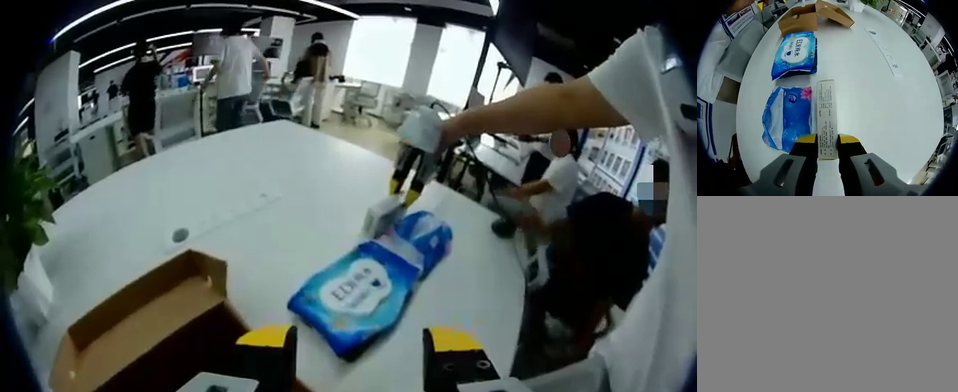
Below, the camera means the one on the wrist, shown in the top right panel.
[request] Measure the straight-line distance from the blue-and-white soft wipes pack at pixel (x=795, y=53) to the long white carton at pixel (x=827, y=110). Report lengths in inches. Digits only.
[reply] 6.7
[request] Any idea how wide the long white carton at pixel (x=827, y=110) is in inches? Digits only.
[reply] 1.0
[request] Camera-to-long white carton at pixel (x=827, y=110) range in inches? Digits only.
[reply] 4.6
